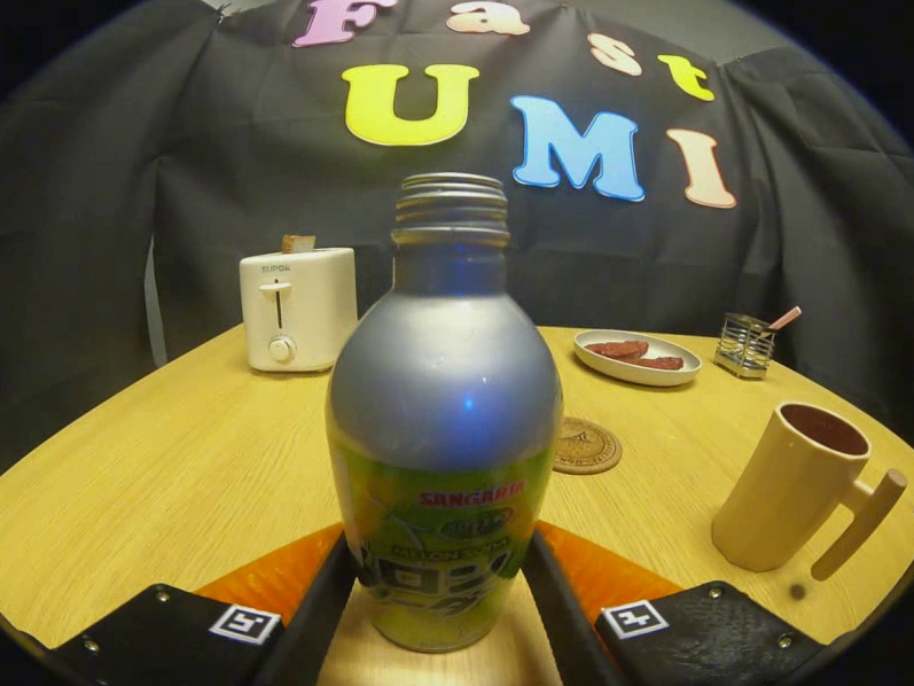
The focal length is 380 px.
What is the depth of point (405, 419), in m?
0.079
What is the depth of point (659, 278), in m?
0.763
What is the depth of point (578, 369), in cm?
48.3
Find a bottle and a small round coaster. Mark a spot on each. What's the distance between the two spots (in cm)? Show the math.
Bottle: pixel (444, 407), depth ≈ 7.8 cm
Small round coaster: pixel (587, 450), depth ≈ 27.8 cm
Offset in the image plane ≈ 13.1 cm
Depth offset = 27.8 - 7.8 = 20.0 cm
Total distance = sqrt(offset in the image plane^2 + depth offset^2) = sqrt(13.1^2 + 20.0^2) = 23.9 cm
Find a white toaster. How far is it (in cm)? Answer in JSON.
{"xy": [296, 287], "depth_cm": 39.5}
